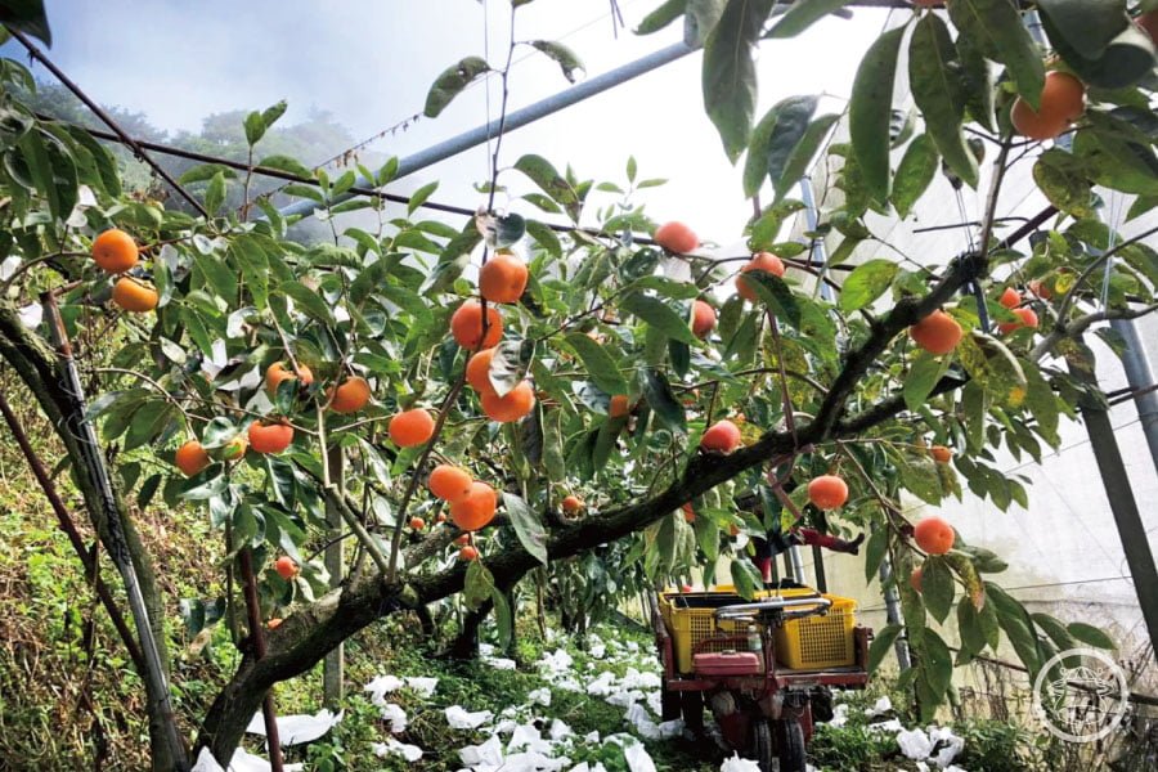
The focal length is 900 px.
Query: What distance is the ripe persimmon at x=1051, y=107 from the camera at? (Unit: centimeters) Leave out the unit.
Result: 95.3
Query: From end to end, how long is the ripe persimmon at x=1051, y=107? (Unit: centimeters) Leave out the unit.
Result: 8.5
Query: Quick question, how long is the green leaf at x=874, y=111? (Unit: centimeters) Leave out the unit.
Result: 16.4
